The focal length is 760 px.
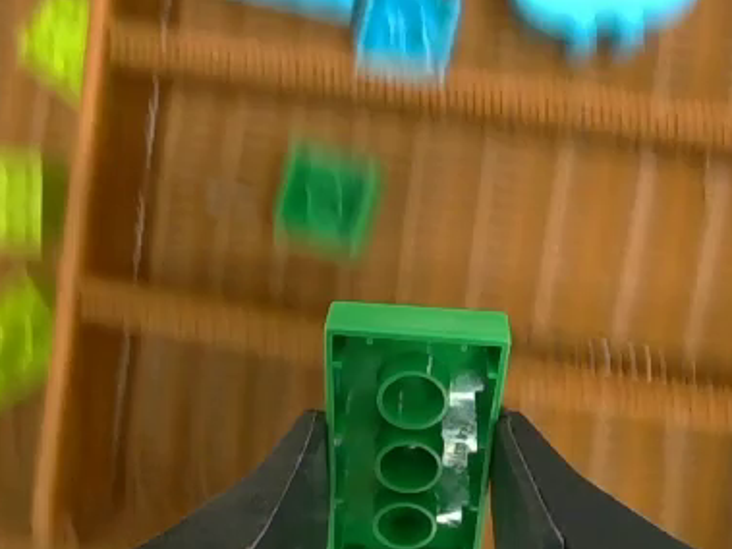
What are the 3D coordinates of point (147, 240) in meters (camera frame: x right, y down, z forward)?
(-0.085, -0.013, 0.305)

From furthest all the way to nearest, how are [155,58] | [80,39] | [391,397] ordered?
1. [80,39]
2. [155,58]
3. [391,397]

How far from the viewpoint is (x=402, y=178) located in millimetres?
296

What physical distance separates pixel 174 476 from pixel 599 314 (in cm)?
18.2

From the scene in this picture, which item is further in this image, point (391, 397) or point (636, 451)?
point (636, 451)

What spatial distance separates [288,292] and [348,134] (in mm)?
66

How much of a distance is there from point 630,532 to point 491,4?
24.3cm

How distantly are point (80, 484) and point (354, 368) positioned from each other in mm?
187

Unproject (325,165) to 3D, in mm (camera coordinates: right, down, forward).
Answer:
(-15, -41, 295)

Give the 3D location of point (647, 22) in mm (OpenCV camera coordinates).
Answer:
(95, -85, 254)

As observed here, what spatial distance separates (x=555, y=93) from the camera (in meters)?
0.236

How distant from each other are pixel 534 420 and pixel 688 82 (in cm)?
14.1

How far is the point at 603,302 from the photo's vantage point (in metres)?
0.288

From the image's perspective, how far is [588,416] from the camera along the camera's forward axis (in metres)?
0.290

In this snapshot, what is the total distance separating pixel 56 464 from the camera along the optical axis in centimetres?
26.0

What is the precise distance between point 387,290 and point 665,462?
5.06 inches

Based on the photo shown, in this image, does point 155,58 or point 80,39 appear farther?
point 80,39

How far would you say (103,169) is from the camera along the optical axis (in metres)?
0.267

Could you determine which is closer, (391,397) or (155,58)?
(391,397)

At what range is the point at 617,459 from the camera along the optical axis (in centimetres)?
28.9

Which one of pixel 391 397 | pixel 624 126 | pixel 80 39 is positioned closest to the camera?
pixel 391 397

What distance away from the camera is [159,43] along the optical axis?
0.832 ft

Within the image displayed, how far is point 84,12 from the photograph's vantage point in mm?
285
